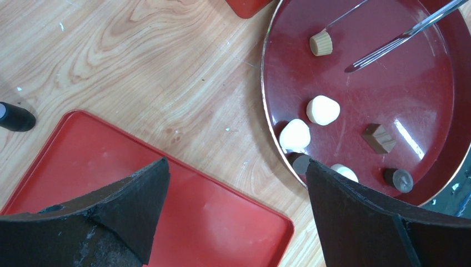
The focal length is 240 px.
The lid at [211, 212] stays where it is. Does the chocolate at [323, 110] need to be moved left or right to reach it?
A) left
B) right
A)
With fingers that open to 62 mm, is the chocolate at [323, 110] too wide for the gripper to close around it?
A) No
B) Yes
A)
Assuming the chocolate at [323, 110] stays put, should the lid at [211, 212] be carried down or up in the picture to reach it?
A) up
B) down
A)
